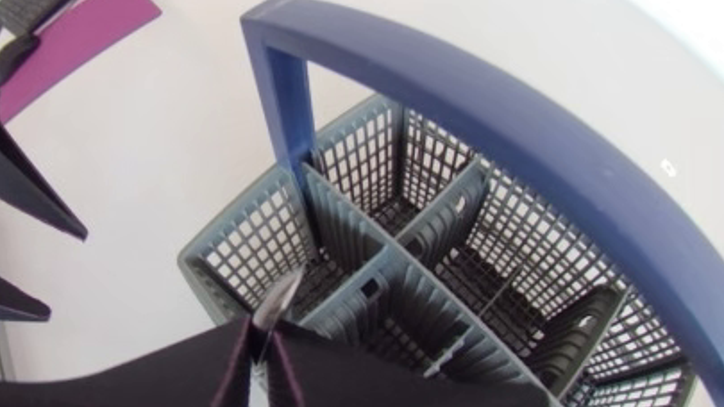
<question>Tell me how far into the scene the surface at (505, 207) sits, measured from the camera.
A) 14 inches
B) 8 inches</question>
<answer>B</answer>
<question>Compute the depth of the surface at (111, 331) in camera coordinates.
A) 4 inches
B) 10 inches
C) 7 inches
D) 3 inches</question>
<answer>B</answer>
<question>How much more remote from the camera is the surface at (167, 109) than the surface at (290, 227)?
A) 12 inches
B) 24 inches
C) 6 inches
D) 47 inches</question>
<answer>C</answer>
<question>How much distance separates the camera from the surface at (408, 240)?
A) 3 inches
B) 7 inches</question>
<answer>B</answer>
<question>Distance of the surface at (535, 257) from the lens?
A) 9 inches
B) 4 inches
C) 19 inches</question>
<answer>A</answer>
